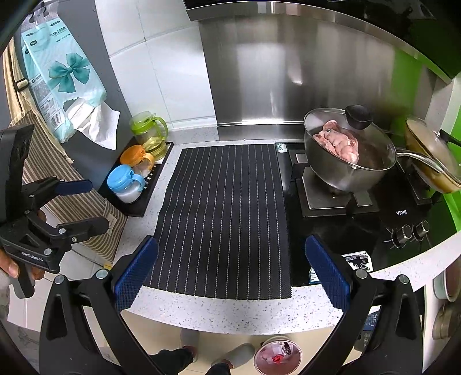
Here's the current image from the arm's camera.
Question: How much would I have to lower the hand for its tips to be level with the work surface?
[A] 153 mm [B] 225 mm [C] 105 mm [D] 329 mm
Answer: [B] 225 mm

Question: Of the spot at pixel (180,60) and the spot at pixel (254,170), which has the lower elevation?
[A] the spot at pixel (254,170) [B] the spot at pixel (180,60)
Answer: [A] the spot at pixel (254,170)

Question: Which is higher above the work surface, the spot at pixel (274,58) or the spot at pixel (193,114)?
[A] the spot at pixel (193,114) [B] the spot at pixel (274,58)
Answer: [B] the spot at pixel (274,58)

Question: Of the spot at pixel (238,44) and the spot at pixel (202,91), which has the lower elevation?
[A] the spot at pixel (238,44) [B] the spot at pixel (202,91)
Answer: [B] the spot at pixel (202,91)

